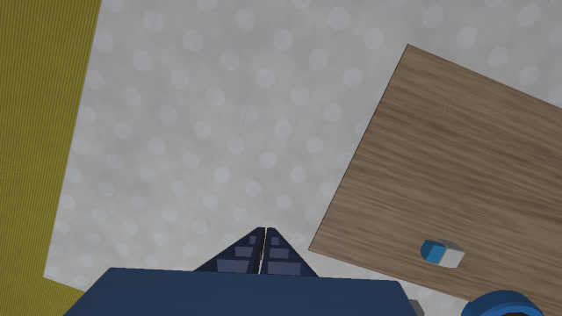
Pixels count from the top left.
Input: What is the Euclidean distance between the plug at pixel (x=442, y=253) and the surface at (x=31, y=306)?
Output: Approx. 209.8 centimetres
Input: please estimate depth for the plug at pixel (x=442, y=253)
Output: Approx. 26.5 centimetres
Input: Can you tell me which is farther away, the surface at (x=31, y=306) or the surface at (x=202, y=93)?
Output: The surface at (x=31, y=306)
